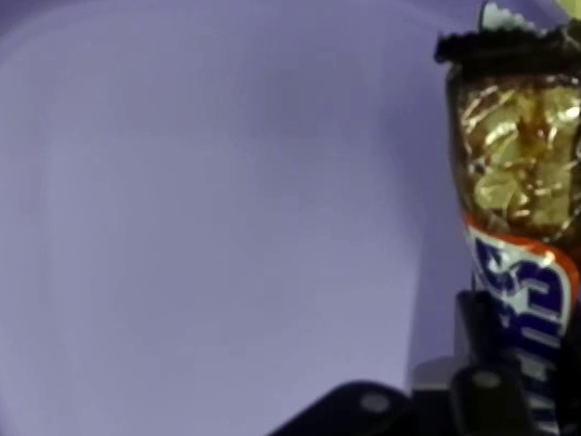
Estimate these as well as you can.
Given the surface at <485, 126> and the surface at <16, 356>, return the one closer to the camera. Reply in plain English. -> The nearer one is the surface at <485, 126>.
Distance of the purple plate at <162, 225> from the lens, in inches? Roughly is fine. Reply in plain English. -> That's 8 in.
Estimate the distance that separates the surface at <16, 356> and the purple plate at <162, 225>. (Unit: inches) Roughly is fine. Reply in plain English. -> It's about 2 in.
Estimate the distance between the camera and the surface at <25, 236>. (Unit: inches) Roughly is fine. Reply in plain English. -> I'd say 8 in.
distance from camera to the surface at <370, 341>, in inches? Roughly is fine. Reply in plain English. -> Somewhere near 9 in.
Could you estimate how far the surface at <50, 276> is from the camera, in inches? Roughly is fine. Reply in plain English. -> I'd say 9 in.
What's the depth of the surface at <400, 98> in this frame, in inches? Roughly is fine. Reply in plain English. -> The depth is 8 in.
